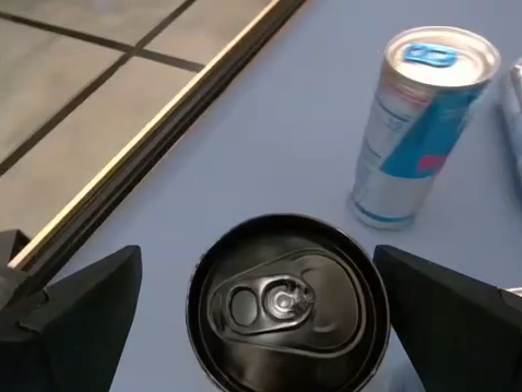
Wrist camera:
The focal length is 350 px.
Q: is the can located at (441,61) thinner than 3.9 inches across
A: Yes
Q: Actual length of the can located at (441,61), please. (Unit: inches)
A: 5.5 inches
